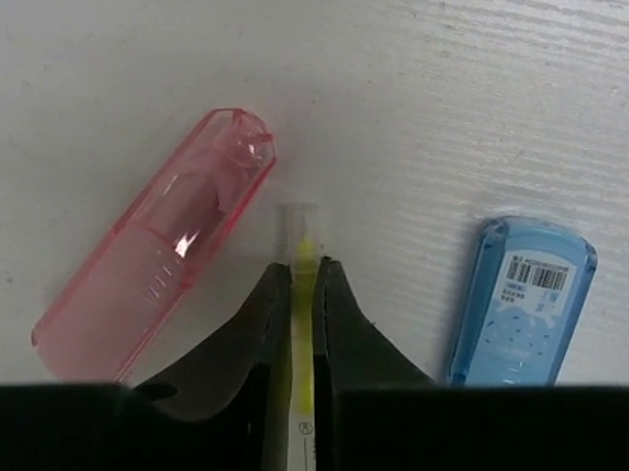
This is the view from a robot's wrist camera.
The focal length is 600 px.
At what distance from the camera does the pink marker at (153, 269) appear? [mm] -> 150 mm.
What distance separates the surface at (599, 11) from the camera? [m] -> 0.13 m.
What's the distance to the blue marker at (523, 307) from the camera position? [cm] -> 14 cm.
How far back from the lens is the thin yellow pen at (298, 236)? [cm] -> 15 cm.
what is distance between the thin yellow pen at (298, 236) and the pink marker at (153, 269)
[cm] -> 4 cm.
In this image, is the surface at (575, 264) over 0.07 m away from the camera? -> Yes.
